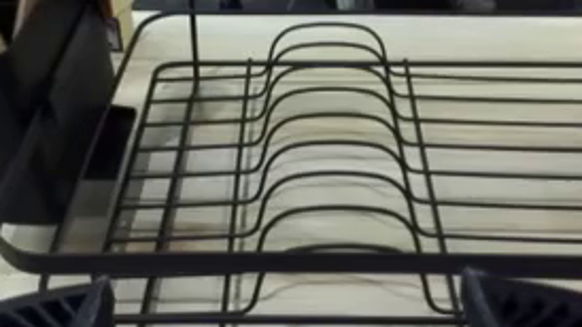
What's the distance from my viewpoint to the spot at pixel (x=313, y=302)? The depth is 0.382 m.
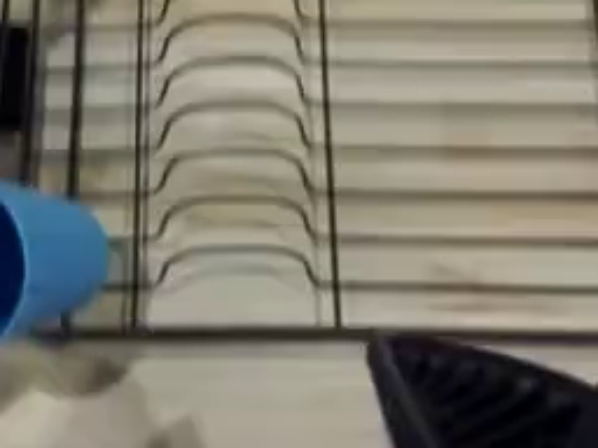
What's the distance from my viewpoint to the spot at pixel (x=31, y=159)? The depth is 0.483 m.
